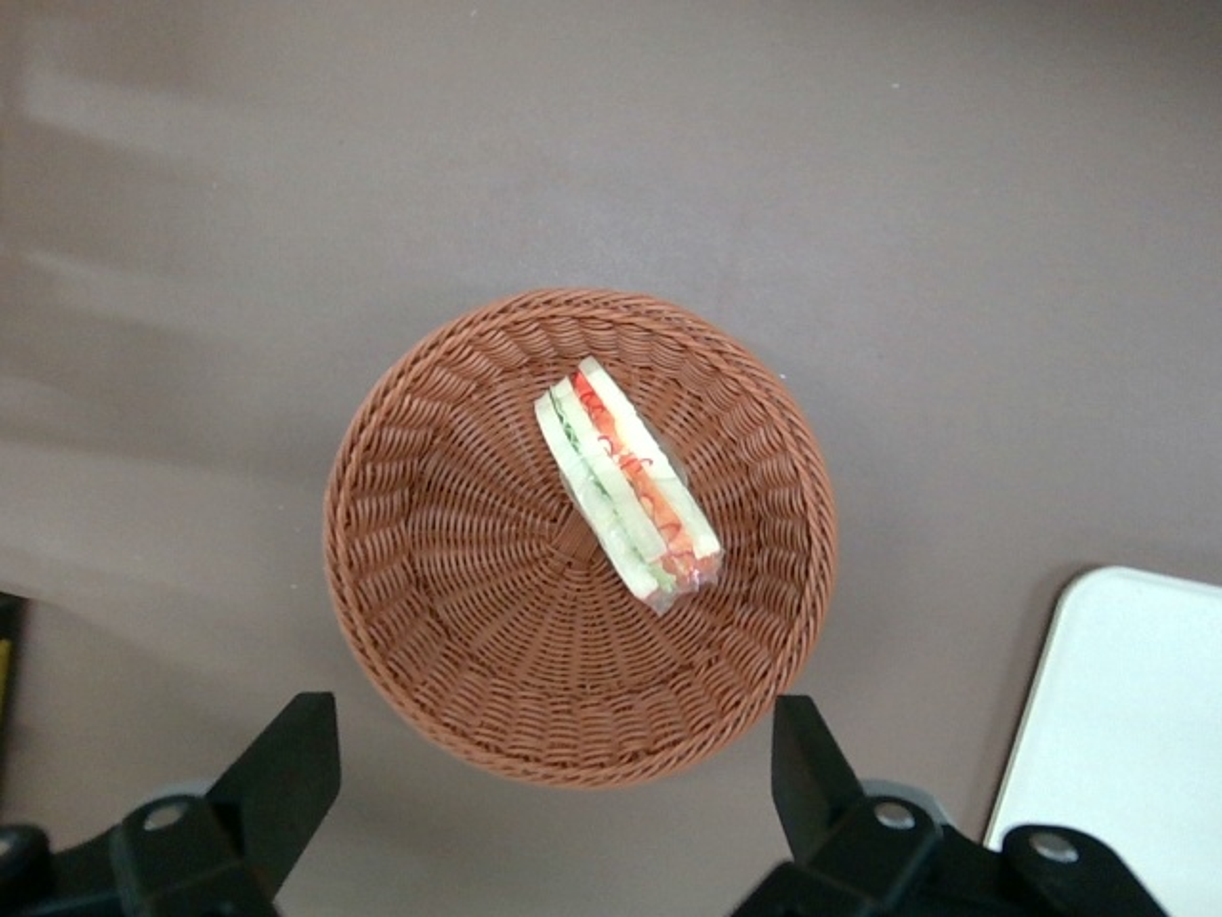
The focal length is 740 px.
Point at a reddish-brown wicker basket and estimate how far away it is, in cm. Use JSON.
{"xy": [489, 619], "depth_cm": 47.4}
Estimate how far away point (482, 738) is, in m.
0.45
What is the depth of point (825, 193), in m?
0.45
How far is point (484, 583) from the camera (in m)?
0.47
